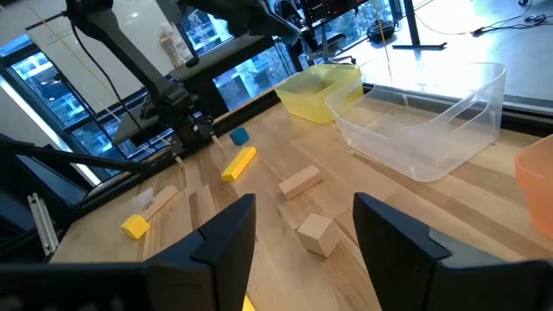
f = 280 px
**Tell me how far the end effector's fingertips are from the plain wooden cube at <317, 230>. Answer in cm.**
19.4

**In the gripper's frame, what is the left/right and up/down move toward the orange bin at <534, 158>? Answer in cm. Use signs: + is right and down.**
[18.4, 2.1]

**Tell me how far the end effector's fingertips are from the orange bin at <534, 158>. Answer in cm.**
21.2

